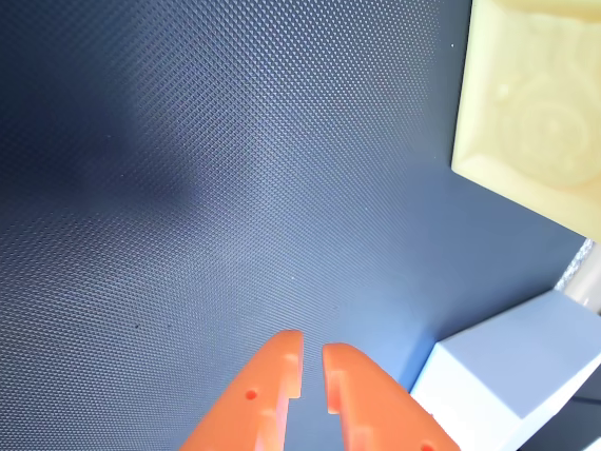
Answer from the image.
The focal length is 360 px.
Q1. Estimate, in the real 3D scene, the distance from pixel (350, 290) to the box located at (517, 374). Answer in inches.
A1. 8.5 inches.

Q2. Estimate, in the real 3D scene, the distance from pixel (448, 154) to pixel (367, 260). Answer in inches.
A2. 3.3 inches.

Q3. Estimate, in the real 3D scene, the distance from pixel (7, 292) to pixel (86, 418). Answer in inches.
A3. 3.7 inches.

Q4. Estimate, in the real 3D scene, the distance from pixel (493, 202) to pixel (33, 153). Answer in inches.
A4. 11.4 inches.

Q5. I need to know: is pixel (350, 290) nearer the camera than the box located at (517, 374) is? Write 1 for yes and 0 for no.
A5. 1

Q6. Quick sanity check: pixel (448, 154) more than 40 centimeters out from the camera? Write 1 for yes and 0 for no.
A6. 0

